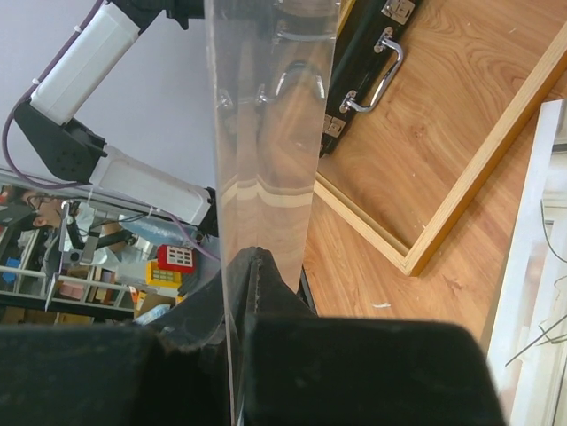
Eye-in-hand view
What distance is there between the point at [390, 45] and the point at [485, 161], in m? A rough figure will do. 0.25 metres
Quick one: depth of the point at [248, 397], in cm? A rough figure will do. 3 centimetres
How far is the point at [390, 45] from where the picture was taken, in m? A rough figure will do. 0.53 metres
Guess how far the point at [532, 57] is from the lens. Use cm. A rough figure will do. 37 centimetres
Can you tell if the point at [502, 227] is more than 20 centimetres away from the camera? Yes
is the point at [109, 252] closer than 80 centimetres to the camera No
